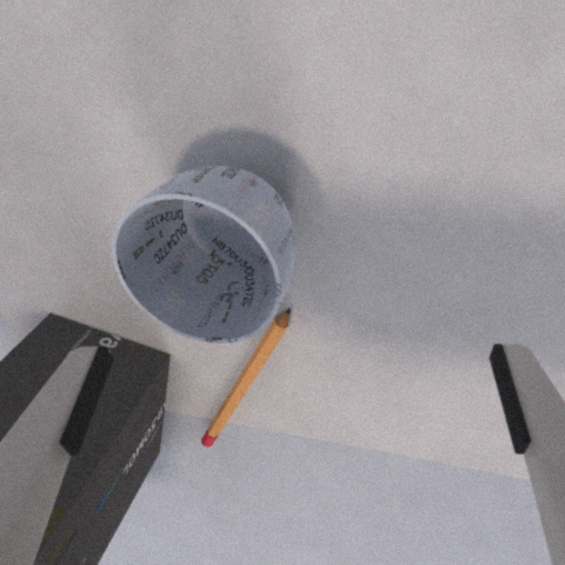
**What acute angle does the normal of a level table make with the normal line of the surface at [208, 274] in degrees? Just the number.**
72

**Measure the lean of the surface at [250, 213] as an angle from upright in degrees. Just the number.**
1

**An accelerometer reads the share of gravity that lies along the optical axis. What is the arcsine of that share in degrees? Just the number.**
51

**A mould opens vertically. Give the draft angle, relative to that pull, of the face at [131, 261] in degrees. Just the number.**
1

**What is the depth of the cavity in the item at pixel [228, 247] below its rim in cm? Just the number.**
3.6

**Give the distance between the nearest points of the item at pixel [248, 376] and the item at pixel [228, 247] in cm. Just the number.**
2.2

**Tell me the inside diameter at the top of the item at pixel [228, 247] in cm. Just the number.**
5.4

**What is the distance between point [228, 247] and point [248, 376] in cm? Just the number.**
7.1

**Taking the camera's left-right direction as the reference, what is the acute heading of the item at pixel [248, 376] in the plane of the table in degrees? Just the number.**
66

